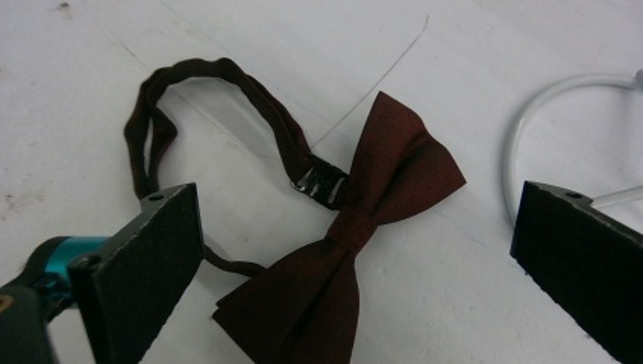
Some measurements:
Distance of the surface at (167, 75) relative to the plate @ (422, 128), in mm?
not in the image

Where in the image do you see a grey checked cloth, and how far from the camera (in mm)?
no grey checked cloth visible

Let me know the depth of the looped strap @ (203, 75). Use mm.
around 170 mm

